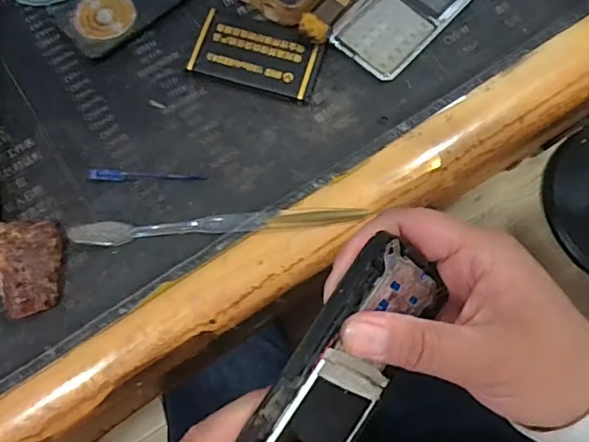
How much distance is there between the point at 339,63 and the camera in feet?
1.11

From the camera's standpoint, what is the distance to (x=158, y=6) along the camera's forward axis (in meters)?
0.35

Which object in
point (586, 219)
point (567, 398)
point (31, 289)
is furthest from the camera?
point (586, 219)

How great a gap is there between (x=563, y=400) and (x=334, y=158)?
17.4 cm

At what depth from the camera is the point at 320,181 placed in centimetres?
31.5

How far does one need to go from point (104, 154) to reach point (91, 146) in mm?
10

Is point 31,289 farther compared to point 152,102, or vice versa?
point 152,102

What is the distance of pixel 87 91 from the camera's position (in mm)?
327

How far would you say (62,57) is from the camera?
334 millimetres

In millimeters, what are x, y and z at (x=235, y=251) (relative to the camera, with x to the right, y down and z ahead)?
(-33, 17, 301)

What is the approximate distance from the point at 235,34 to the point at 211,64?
2.5cm

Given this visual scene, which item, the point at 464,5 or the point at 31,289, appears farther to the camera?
the point at 464,5

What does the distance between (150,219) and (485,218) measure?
0.95m

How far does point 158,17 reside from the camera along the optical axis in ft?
1.13

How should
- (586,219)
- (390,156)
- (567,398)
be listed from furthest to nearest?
(586,219), (390,156), (567,398)

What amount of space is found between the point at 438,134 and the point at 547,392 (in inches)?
6.71

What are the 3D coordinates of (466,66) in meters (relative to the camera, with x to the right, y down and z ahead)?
(0.109, -0.099, 0.343)

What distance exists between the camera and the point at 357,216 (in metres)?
0.31

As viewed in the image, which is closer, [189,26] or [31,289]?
[31,289]

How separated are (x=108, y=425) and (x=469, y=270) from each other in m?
0.21

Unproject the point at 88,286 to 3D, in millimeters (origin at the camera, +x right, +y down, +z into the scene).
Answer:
(-113, 36, 291)

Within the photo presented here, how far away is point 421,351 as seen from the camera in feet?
0.68

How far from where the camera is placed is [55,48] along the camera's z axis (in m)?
0.34
